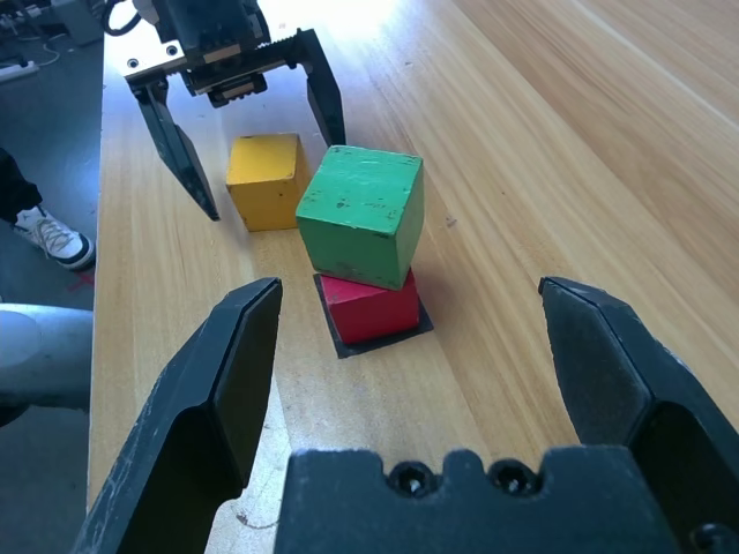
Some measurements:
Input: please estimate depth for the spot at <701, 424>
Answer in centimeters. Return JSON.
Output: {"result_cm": 6.9}
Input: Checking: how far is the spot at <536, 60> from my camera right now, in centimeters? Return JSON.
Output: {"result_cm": 34.9}
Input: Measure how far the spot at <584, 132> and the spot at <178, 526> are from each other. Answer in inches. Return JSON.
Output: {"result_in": 12.4}
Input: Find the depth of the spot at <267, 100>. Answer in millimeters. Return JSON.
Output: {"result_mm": 354}
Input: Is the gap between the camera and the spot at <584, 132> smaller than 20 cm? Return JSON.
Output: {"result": false}
